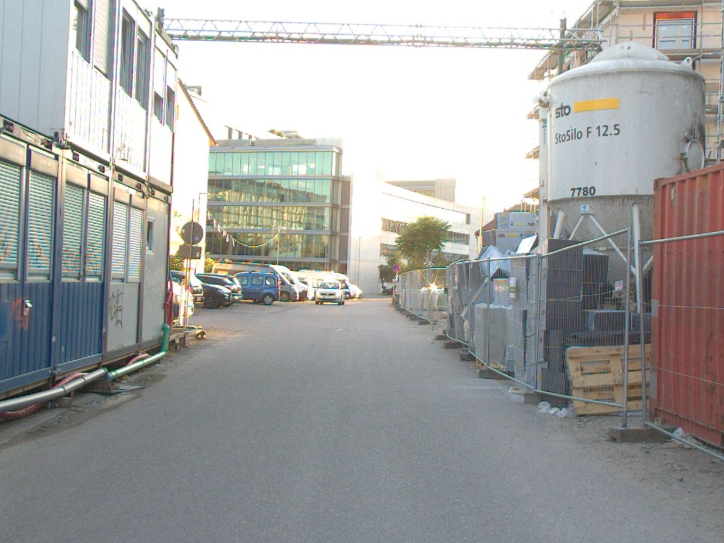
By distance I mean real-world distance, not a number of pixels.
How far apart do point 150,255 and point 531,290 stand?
23.5 ft

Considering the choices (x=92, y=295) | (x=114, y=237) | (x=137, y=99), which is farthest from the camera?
(x=137, y=99)

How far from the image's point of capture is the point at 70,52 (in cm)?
1261

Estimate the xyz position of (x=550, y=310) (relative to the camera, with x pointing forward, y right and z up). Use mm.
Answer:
(12845, 2537, -499)

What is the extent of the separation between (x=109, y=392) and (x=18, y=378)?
344 cm

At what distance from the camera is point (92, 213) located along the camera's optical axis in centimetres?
1359

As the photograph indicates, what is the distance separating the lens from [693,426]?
958 centimetres

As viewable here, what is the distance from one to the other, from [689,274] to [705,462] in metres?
1.95

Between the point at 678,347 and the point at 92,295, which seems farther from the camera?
the point at 92,295

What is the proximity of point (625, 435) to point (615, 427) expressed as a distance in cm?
67

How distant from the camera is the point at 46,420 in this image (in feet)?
37.2

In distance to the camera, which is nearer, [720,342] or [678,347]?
[720,342]

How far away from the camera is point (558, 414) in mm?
12165

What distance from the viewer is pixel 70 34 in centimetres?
1268

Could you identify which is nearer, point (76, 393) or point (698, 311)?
point (698, 311)

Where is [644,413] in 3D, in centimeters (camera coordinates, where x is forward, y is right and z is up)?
(1153, 341, -163)

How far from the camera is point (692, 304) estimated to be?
31.6ft

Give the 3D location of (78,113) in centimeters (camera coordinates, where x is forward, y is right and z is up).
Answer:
(1268, -368, 195)

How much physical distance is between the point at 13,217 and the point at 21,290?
864mm

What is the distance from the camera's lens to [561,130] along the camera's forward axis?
14.7 meters

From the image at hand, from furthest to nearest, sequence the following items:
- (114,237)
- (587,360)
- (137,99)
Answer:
(137,99) > (114,237) > (587,360)

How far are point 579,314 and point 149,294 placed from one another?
8.26 meters

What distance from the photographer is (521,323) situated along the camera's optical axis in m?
14.4
